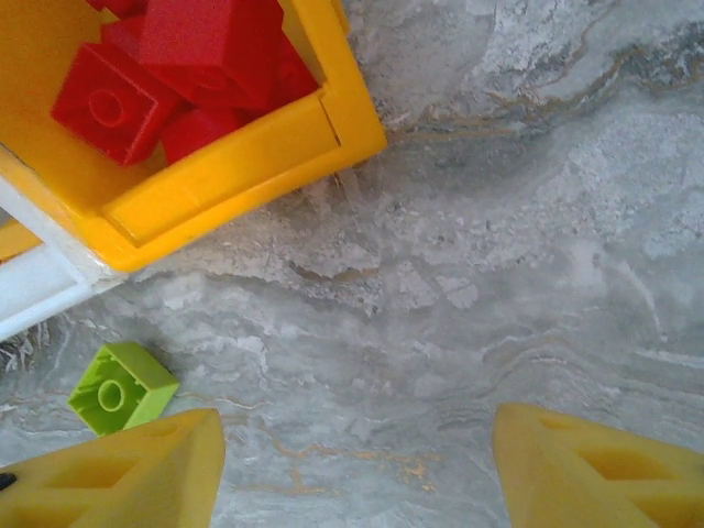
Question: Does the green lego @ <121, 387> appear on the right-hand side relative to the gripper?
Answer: Nope.

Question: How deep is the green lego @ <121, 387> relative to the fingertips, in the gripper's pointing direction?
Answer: 7.0 cm.

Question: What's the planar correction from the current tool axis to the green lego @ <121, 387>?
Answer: Left: 9.8 cm, then down: 5.0 cm.

